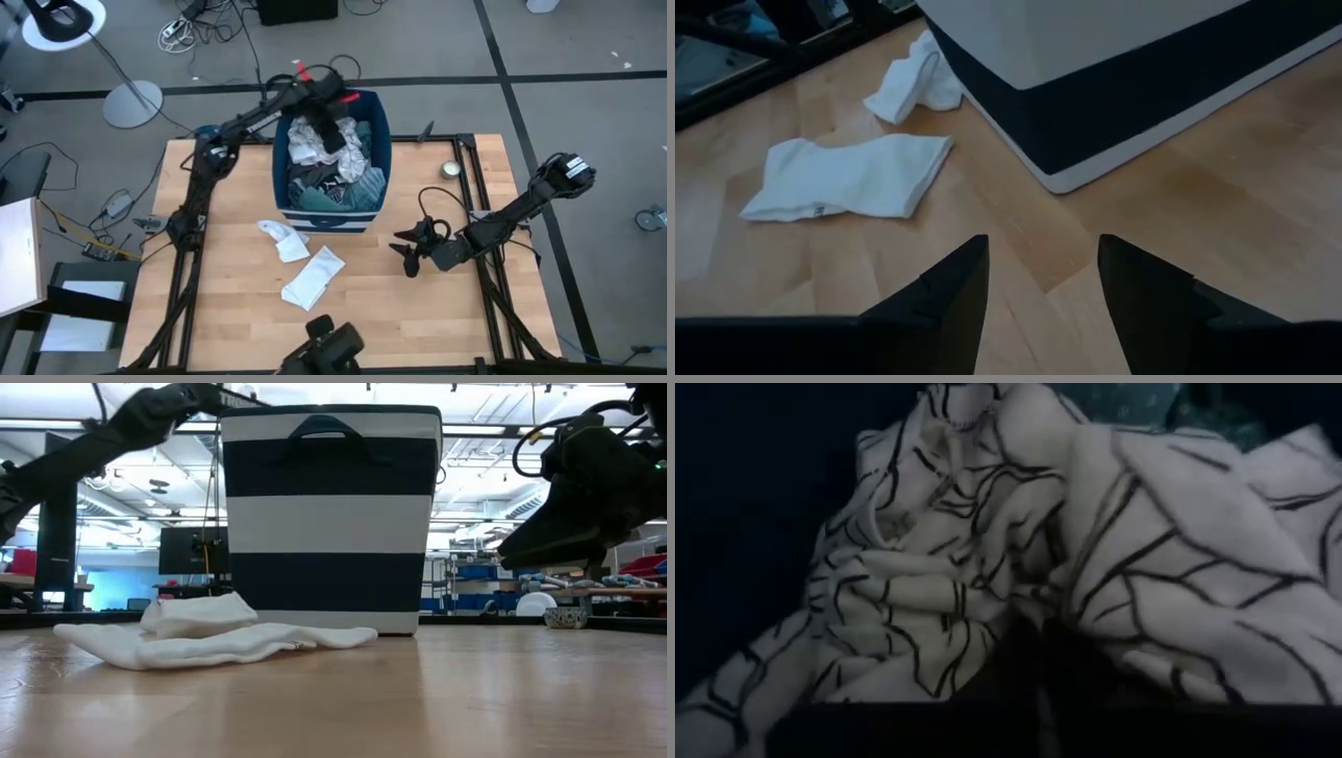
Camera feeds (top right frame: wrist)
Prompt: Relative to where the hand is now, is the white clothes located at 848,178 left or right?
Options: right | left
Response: left

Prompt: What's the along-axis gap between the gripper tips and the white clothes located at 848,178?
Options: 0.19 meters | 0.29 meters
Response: 0.19 meters

